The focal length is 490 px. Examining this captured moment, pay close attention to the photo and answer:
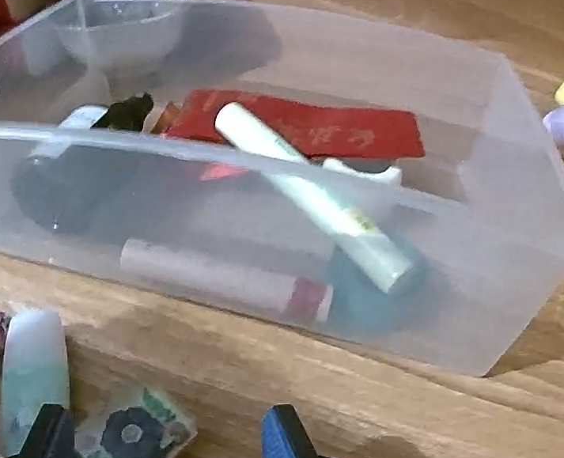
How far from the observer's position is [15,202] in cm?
16.8

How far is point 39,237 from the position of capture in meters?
0.182

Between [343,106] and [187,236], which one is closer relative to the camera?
[187,236]

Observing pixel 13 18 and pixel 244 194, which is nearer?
pixel 244 194

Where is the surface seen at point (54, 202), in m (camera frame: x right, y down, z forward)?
(-0.081, -0.011, 0.163)

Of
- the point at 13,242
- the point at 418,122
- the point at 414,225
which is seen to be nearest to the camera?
the point at 414,225

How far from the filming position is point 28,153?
147mm

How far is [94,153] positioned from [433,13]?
284 millimetres

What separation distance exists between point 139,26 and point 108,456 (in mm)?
242

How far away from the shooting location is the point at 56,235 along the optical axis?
0.178 metres

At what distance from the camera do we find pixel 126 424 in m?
0.136

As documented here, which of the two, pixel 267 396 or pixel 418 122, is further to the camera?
pixel 418 122

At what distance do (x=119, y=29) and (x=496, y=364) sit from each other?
27.2 centimetres

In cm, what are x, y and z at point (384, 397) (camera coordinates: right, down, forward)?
(3.9, 5.8, 16.7)

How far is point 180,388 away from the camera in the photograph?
16.1 cm

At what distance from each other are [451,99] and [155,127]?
16.4 centimetres

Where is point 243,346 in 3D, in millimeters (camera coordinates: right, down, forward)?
(-14, 43, 177)

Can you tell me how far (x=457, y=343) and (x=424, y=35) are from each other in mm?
162

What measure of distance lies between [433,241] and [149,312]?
0.111m

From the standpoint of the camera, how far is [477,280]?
0.477ft

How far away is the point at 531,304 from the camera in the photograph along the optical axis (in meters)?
0.146

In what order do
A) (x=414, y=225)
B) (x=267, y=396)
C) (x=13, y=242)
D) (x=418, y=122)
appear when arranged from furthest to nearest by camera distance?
(x=418, y=122), (x=13, y=242), (x=267, y=396), (x=414, y=225)

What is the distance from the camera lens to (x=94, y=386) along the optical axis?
0.156 m
